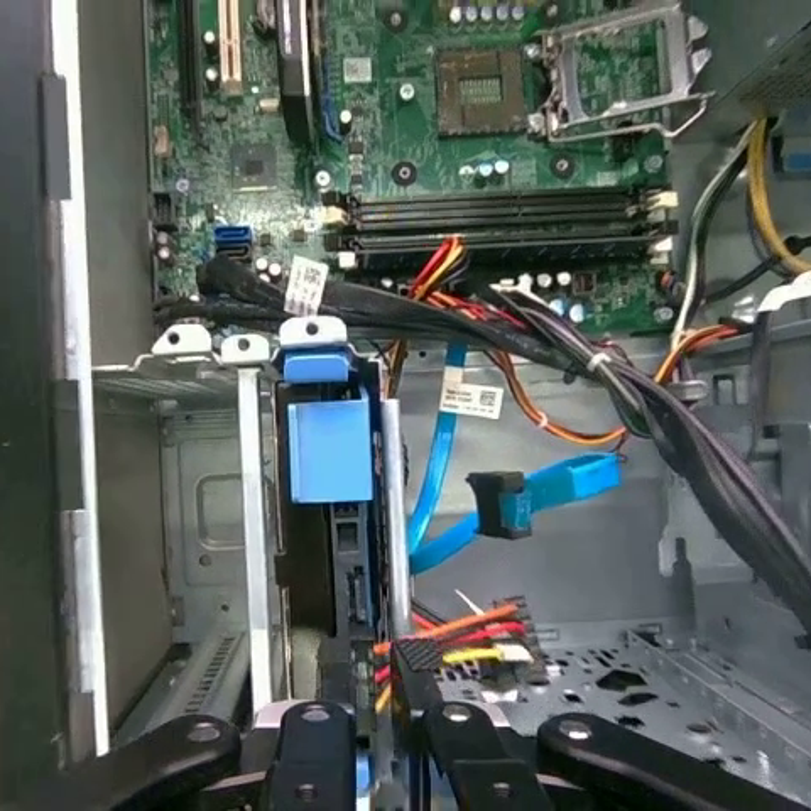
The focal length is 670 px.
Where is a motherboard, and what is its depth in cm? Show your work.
Location: (343, 134)
Opposite edges: (151, 166), (666, 166)
Size in pixels = 666 - 151 = 515 px
Physical size ≈ 24.3 cm
Depth = focal length * physical size / size in pixels = 670 * 24.3 / 515 = 31.6 cm
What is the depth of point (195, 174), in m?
0.317
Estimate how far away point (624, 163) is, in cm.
31.6
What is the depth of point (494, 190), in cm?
31.6
